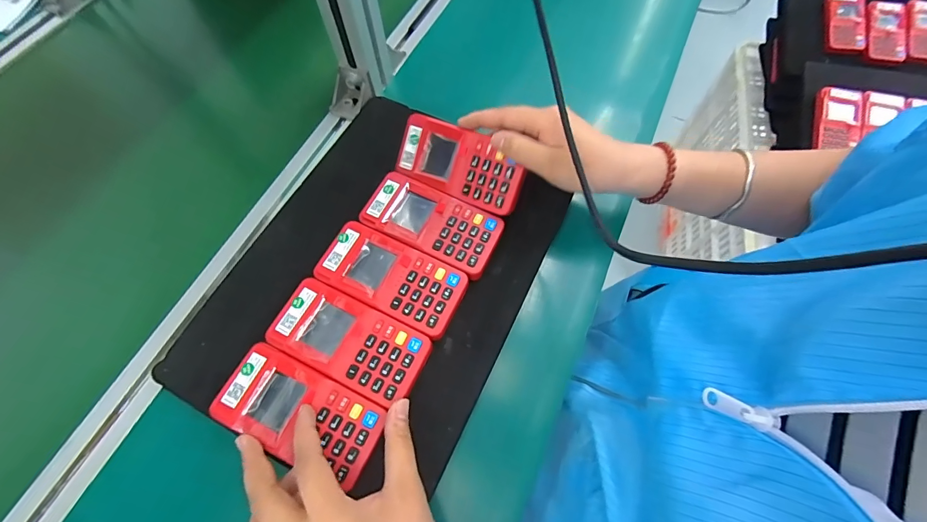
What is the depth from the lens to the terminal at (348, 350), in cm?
32.2
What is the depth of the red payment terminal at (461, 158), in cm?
36.8
